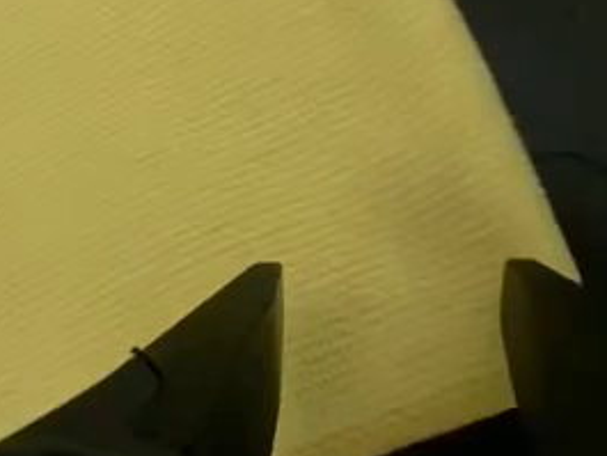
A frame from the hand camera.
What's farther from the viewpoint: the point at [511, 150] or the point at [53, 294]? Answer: the point at [53, 294]
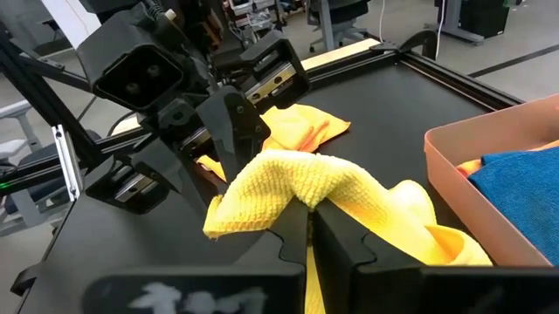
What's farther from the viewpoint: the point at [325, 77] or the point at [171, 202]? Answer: the point at [325, 77]
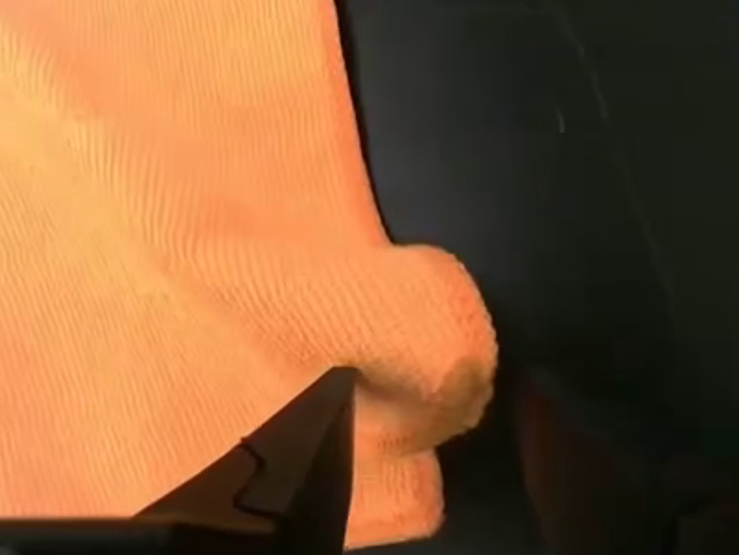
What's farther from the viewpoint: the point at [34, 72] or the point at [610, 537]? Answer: the point at [34, 72]
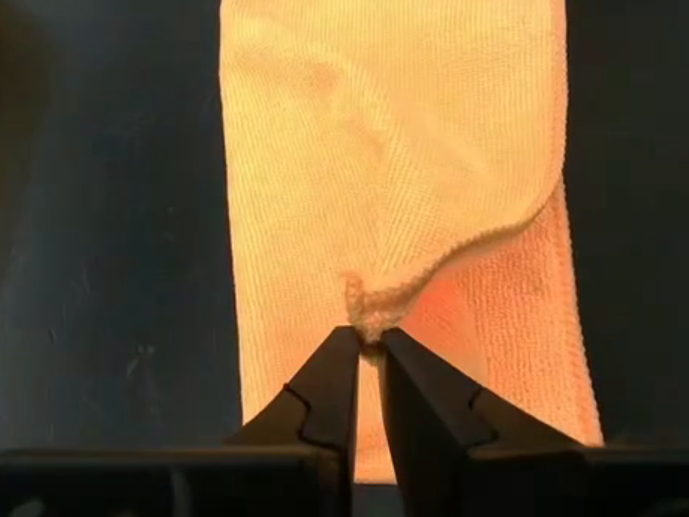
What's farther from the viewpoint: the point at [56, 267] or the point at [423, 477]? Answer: the point at [56, 267]
